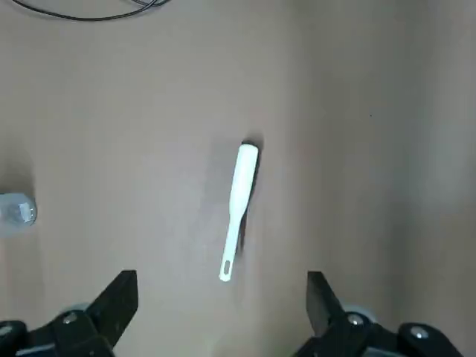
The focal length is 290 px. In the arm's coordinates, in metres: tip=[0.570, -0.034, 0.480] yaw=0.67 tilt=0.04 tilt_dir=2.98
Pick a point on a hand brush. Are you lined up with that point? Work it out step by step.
Hand brush: pixel (239, 208)
Where the gripper would land: (244, 186)
Gap right in the picture: about -0.010 m
Gap up in the picture: about -0.047 m
Picture right, in the arm's axes = (cos(yaw), sin(yaw)) = (cos(0.67), sin(0.67)) = (0.784, 0.621)
Picture up, in the arm's axes = (-sin(yaw), cos(yaw)) = (-0.621, 0.784)
Move = gap right * picture right + gap up * picture up = -0.010 * (0.784, 0.621) + (-0.047) * (-0.621, 0.784) = (0.021, -0.043) m
New position = tip + move = (0.570, -0.034) + (0.021, -0.043) = (0.591, -0.077) m
Distance to move = sqrt(0.021^2 + (-0.043)^2) = 0.048 m
Lined up (within 0.02 m)? 0.048 >= 0.02, so no
